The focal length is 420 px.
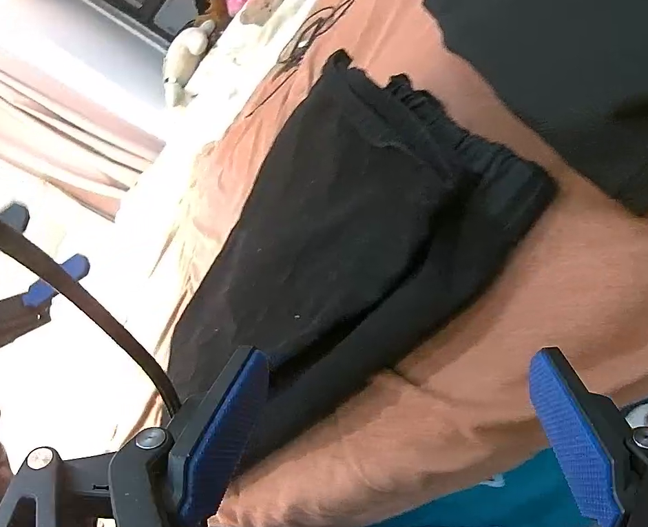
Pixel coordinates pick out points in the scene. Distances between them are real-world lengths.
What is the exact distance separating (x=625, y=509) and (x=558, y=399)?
39 mm

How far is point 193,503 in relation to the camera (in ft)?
0.228

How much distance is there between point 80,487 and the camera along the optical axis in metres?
0.069

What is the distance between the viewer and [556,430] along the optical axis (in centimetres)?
8.7

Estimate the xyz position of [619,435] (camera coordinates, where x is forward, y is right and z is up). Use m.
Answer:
(0.067, 0.059, -0.037)

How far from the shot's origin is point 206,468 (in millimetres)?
79

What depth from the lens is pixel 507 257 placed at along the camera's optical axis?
17.3cm

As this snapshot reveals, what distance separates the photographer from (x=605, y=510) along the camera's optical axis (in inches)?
2.20

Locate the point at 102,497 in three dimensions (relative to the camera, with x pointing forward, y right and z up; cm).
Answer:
(6.8, -4.6, -4.6)

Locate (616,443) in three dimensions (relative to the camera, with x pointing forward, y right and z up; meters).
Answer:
(0.065, 0.057, -0.038)

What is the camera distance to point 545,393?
0.096 metres

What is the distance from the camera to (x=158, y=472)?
2.89 inches

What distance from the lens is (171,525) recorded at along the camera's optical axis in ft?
0.197
